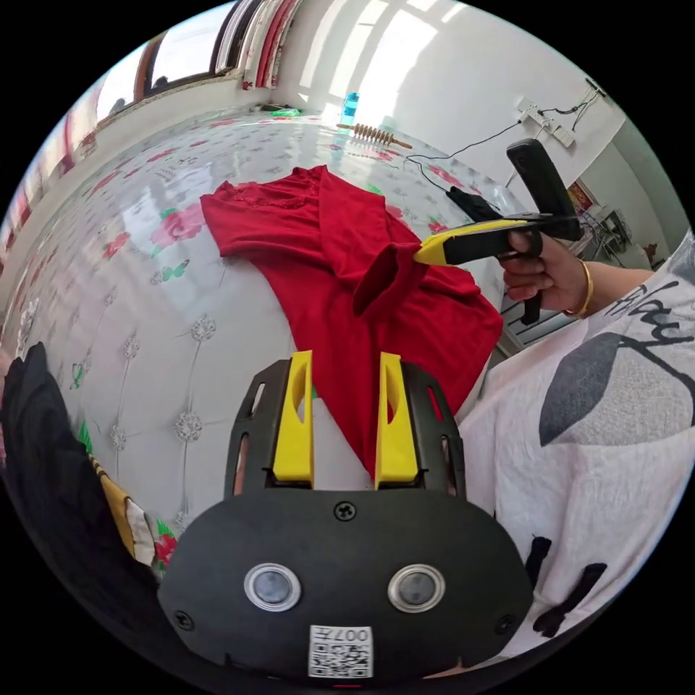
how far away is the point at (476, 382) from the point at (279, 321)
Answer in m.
0.30 m
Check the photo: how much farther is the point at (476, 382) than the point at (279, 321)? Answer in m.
0.05 m
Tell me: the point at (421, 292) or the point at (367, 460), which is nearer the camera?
the point at (367, 460)
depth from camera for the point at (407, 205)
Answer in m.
0.41 m
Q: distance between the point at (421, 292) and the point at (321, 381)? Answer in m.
0.21 m
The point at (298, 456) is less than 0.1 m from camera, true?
yes
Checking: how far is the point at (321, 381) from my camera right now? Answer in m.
0.22 m
